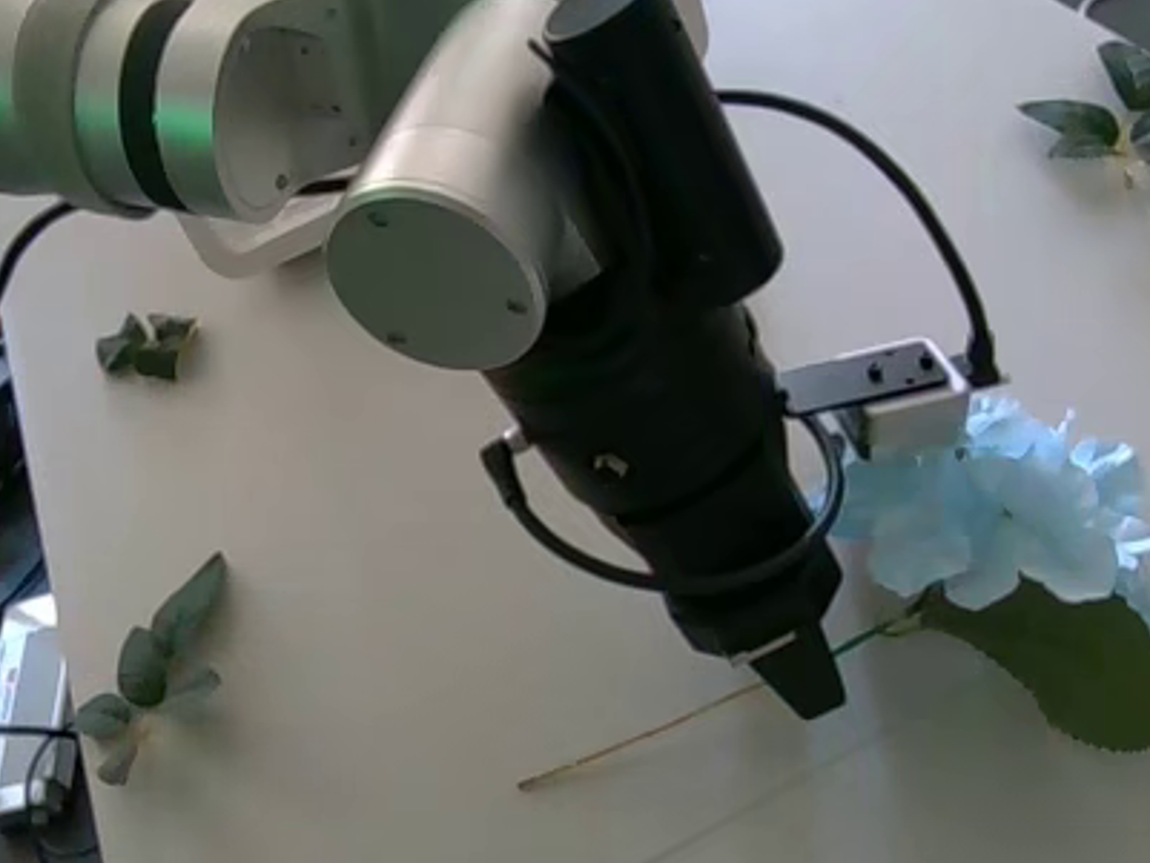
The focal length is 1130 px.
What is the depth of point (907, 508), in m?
0.445
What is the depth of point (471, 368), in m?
0.329
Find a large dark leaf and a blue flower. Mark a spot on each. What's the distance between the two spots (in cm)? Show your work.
Large dark leaf: at (1102, 675), depth: about 45.7 cm
Blue flower: at (1010, 497), depth: about 43.5 cm
Gap across the image: about 8.5 cm
Depth gap = 45.7 - 43.5 = 2.2 cm
Straight-line distance = sqrt(gap across the image^2 + depth gap^2) = sqrt(8.5^2 + 2.2^2) = 8.8 cm
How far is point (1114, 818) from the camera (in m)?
0.437
